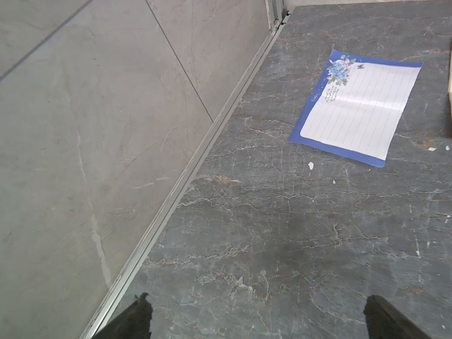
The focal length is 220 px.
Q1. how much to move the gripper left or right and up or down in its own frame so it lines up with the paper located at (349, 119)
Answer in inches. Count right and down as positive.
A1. 4.6, -1.3

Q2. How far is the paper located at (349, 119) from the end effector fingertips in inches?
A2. 10.1

